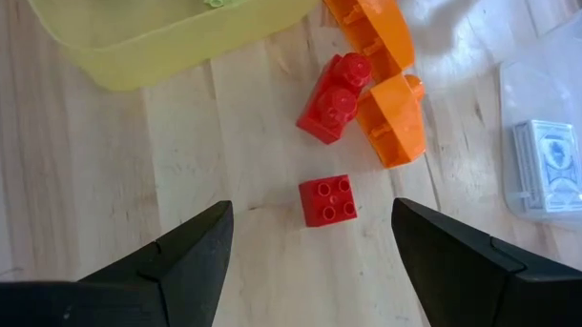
The longer red brick at x=335, y=99 to the small red brick at x=327, y=200, how far? [cm] Reply in plain English.
Roughly 6.9 cm in a straight line.

Quick check: how far is the surface at x=22, y=189 from the surface at x=284, y=154? [cm] Reply in plain English.
Around 15.7 cm.

Checking: how far is the surface at x=462, y=150 from the surface at x=33, y=261? [cm] Reply in plain English.
Close to 33.3 cm.

Depth estimate for the surface at x=453, y=85, please. [cm] Reply in plain English.
Looks like 30.7 cm.

Length of the straight line joining the surface at x=45, y=75 and the surface at x=301, y=218? [cm] Reply in plain English.
18.4 cm or so.

Estimate depth: the small red brick at x=327, y=200. [cm] Reply in plain English.
I'd say 21.2 cm.

Camera distance of the longer red brick at x=335, y=99? [cm] Reply in plain English.
21.0 cm from the camera.

Can you tell if the surface at x=22, y=189 is closer to the camera than the surface at x=284, y=154?
Yep.

